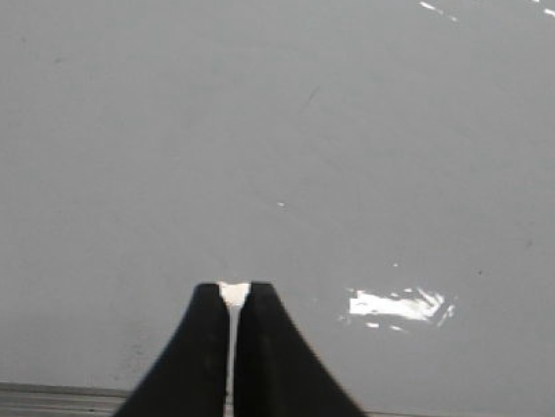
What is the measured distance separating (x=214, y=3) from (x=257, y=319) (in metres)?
0.218

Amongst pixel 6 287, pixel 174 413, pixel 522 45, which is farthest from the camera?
pixel 522 45

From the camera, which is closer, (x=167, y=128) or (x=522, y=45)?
(x=167, y=128)

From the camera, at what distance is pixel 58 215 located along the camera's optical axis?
0.262 m

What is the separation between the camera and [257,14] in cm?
28.9

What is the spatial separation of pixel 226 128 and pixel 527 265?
13.6 cm

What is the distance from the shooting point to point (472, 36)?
0.301m

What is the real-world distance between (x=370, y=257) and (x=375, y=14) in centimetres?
11.0

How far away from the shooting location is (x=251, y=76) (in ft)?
0.929

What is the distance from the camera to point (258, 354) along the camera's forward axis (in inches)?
3.55

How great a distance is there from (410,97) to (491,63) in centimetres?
4.1

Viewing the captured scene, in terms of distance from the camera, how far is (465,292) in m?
0.280

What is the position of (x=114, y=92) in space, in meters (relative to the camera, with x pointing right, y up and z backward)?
(-0.069, 0.049, -0.274)

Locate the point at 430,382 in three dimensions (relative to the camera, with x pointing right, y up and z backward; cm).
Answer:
(5.9, -6.7, -27.2)

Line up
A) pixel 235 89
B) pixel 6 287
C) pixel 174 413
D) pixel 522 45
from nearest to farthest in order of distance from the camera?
pixel 174 413 < pixel 6 287 < pixel 235 89 < pixel 522 45

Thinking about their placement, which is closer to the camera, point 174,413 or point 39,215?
point 174,413

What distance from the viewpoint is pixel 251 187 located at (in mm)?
275

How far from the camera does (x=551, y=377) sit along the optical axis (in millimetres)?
279

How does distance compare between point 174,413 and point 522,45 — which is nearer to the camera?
point 174,413

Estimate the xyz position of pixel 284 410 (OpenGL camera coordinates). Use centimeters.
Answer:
(0.1, -2.3, -7.8)

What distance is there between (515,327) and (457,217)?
1.89 inches

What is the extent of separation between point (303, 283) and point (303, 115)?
7.1cm

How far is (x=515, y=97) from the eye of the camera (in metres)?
0.298
